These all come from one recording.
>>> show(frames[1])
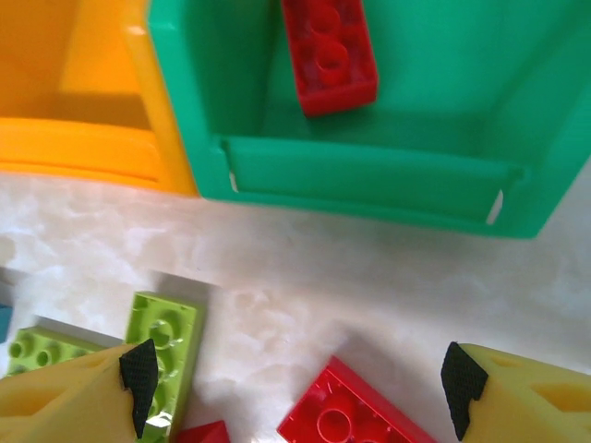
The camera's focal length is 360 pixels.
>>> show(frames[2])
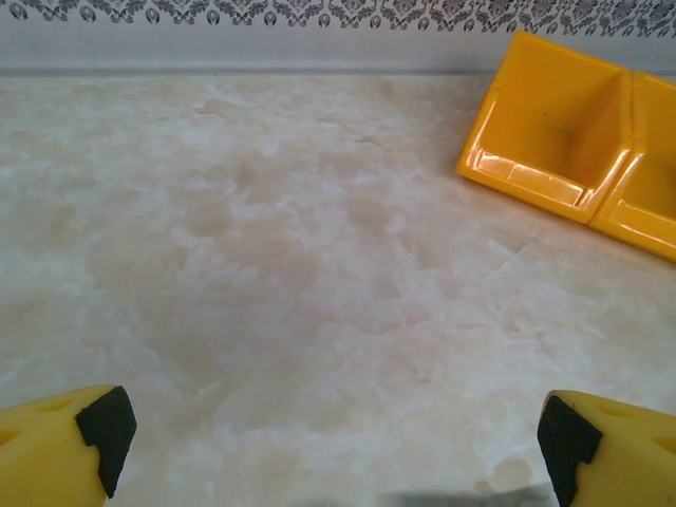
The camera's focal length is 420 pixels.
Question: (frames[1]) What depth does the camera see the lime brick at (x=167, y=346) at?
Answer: 6.3 in

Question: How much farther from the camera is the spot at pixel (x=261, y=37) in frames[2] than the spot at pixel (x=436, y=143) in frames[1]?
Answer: 11.7 in

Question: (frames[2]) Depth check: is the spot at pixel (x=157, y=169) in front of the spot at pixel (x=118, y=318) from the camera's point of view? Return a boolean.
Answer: false

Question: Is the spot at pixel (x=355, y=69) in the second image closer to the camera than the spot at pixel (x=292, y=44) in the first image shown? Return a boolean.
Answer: false

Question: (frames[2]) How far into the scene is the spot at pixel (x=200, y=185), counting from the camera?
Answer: 13.9 in

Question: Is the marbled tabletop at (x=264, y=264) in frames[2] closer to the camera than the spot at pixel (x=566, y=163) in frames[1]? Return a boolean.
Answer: false

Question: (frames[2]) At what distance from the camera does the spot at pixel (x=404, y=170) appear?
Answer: 15.6 in

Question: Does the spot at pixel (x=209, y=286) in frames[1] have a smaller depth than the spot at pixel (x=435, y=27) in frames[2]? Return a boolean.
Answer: true

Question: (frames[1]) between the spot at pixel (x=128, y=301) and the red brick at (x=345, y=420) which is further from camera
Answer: the spot at pixel (x=128, y=301)

